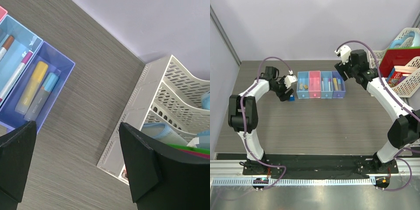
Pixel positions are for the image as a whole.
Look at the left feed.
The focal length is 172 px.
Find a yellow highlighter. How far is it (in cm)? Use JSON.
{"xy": [30, 87], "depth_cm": 34.9}
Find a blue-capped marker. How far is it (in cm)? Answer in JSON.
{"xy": [42, 94], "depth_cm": 36.0}
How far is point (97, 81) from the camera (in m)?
0.438
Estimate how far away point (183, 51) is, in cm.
42.2
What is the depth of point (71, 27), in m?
0.422
